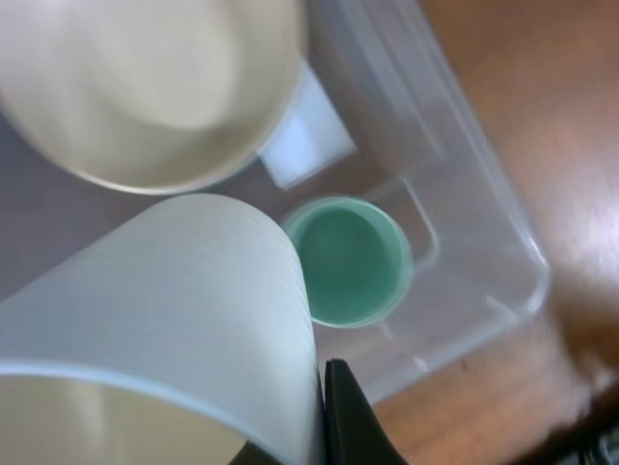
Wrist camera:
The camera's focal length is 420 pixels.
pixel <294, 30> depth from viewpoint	27.1 cm
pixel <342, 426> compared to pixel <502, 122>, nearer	pixel <342, 426>
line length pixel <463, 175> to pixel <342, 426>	32.6 cm
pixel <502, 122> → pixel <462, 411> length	25.6 cm
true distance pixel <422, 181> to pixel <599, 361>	23.0 cm
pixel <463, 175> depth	35.3 cm
